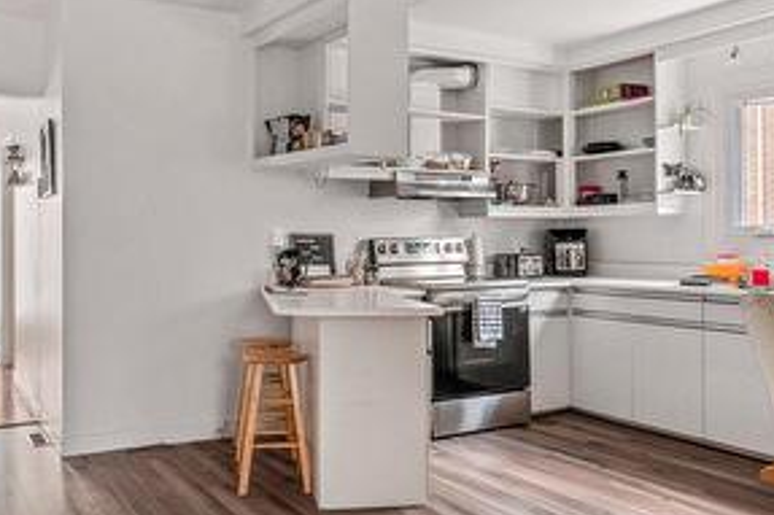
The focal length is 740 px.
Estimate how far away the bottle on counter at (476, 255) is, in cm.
514.1
